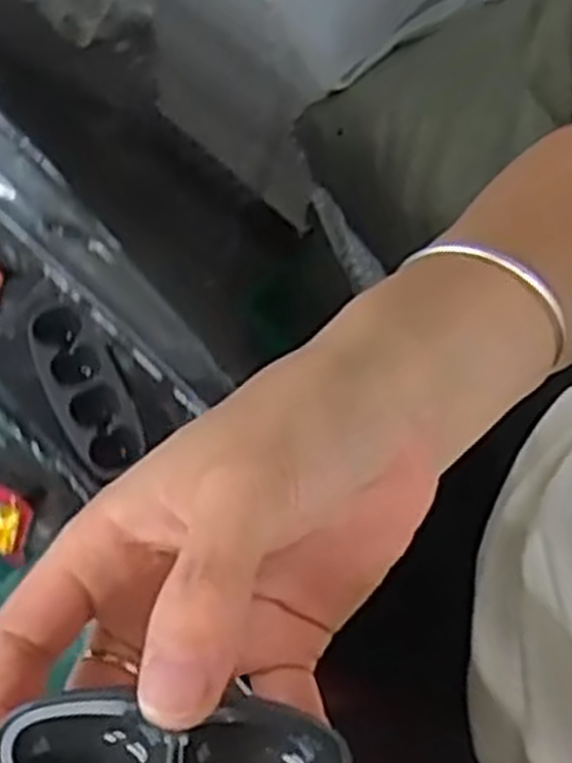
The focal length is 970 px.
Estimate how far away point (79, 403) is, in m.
0.311
